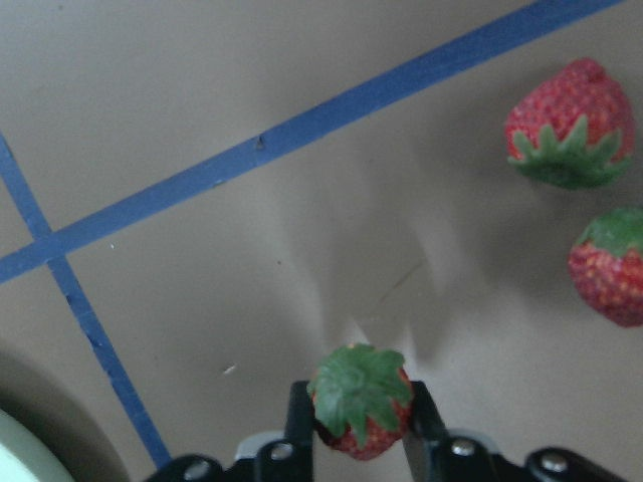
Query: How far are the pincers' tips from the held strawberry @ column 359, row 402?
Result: About 1.4 inches
